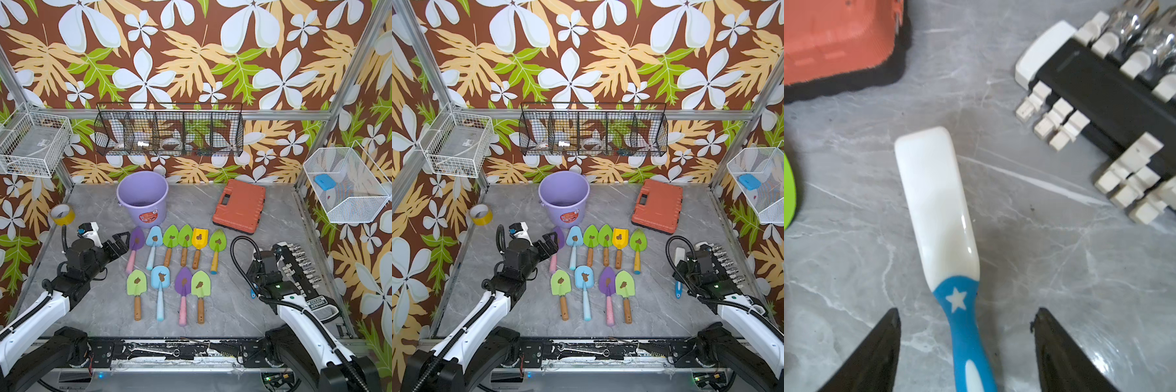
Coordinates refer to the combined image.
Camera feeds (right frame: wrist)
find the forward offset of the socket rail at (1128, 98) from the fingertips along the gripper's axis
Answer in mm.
95 mm.
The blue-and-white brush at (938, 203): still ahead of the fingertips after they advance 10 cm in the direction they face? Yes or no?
No.
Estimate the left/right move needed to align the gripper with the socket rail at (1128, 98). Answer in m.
0.106 m to the right, roughly.
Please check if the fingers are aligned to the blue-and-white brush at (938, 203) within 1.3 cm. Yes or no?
No.
